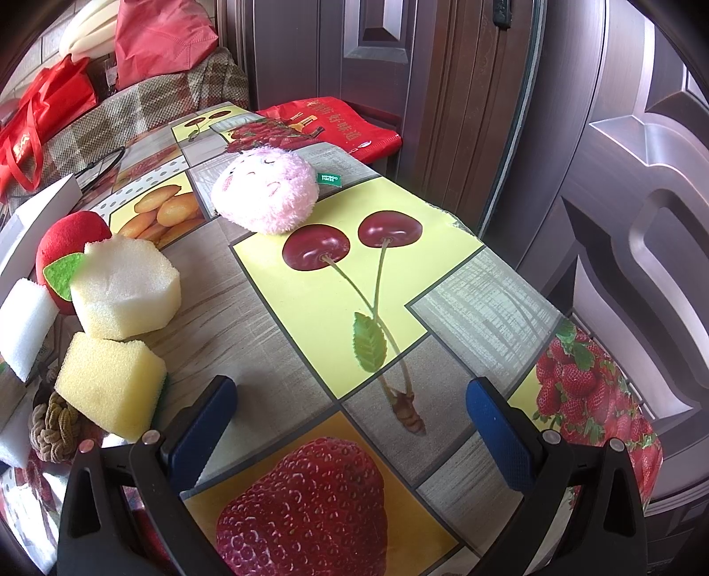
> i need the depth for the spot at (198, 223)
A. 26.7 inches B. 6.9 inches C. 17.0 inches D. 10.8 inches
B. 6.9 inches
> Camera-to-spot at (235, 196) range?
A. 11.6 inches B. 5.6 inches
B. 5.6 inches
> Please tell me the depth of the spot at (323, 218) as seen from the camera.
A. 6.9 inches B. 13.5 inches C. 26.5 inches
A. 6.9 inches
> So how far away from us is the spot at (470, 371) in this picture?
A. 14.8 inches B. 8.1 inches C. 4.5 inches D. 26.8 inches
C. 4.5 inches
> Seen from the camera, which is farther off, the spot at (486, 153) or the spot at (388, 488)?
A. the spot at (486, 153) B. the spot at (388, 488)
A. the spot at (486, 153)
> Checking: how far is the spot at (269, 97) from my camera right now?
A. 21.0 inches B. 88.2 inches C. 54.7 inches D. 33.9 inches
A. 21.0 inches
